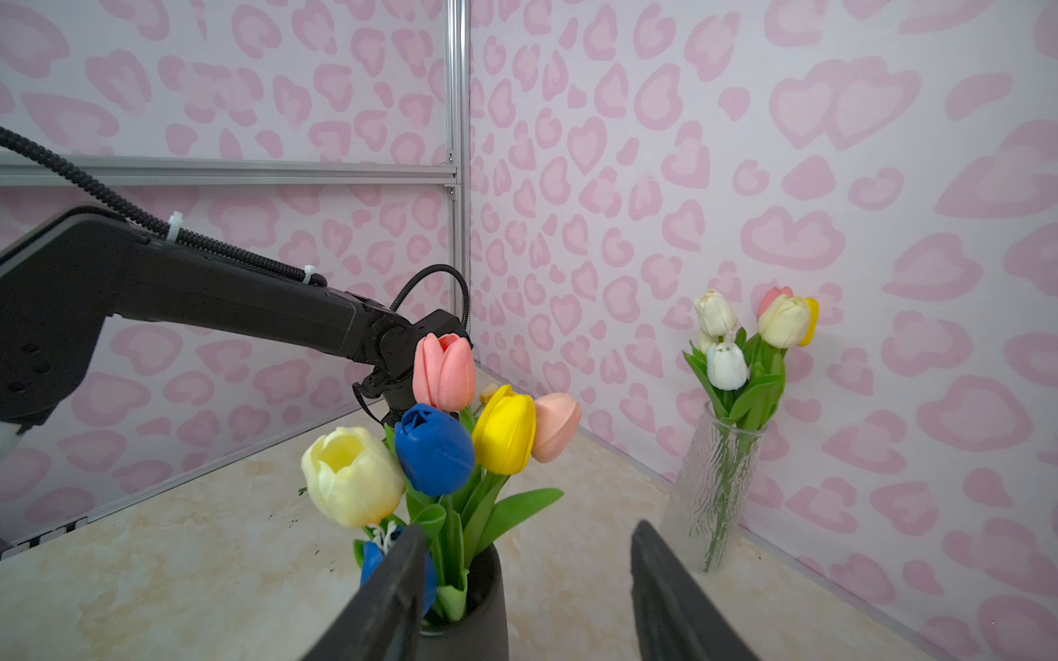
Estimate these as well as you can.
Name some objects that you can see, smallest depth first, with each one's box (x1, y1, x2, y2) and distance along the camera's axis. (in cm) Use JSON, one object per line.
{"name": "yellow tulip", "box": [301, 427, 404, 528], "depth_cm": 13.8}
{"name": "yellow tulip", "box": [472, 385, 536, 475], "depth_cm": 20.0}
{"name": "pink tulip", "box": [532, 393, 582, 463], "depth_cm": 23.1}
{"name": "white tulip", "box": [758, 294, 812, 349], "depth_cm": 32.1}
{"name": "white tulip", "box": [707, 342, 749, 391], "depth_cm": 33.6}
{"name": "white tulip", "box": [694, 289, 738, 336], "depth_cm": 35.8}
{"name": "clear glass vase", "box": [660, 405, 766, 572], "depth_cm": 44.1}

